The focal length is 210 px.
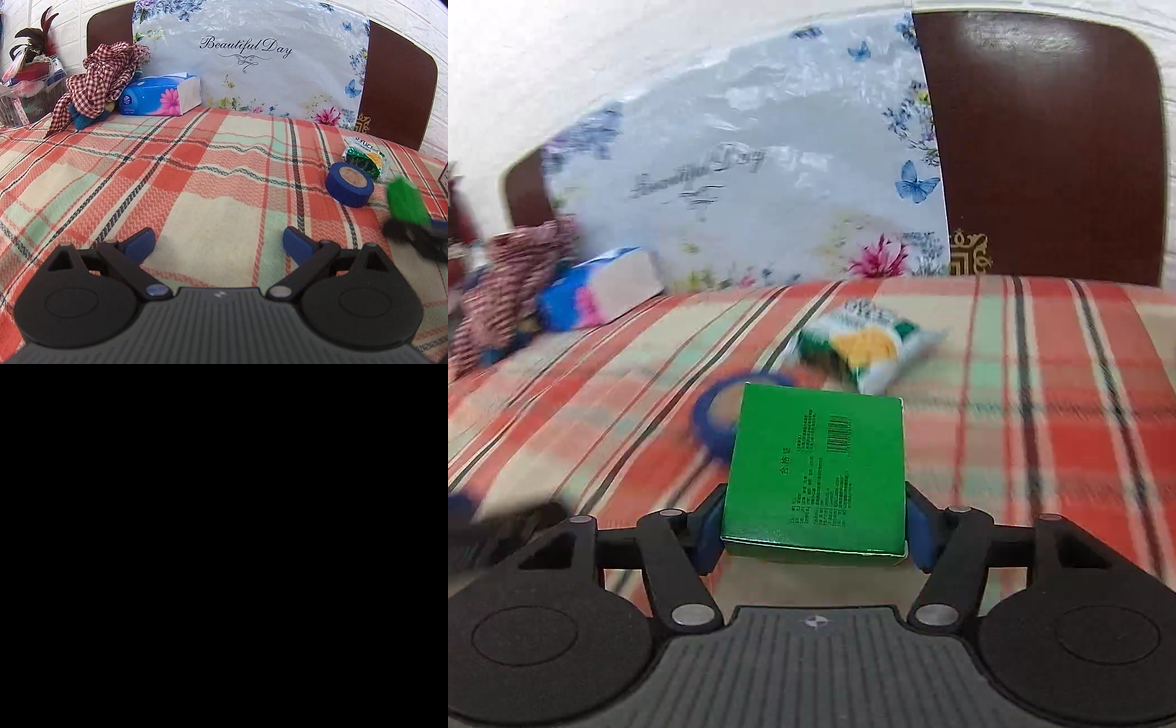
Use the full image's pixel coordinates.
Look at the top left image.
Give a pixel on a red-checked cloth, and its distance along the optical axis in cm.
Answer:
[101, 81], 28.6 cm

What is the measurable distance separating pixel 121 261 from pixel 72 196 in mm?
150

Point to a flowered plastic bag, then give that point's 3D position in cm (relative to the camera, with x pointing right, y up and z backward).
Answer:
(252, 56), at (6.4, 23.3, -33.9)

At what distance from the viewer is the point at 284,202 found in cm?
18.4

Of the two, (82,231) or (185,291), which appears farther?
(82,231)

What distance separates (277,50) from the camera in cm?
32.2

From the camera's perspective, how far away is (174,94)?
32.1 centimetres

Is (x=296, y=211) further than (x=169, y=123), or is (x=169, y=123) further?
(x=169, y=123)

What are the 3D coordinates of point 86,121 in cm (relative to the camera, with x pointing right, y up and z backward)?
(-23.0, 10.5, -30.4)

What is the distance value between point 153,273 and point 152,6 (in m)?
0.476

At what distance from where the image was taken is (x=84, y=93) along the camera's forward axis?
268 millimetres

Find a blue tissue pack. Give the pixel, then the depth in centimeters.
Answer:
[161,96], 32.6 centimeters

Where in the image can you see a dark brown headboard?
[392, 92]

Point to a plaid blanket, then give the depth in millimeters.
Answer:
[213, 157], 238 millimeters

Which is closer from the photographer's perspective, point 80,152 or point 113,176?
point 113,176

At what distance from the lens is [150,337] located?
0.131ft

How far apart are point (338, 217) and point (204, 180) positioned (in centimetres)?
13.4

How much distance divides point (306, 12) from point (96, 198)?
0.438 meters

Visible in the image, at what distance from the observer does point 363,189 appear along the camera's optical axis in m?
0.179

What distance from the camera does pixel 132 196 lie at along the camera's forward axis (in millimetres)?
182

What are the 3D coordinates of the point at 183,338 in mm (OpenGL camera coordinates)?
(-9, -39, -41)

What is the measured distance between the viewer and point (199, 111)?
36.6 centimetres
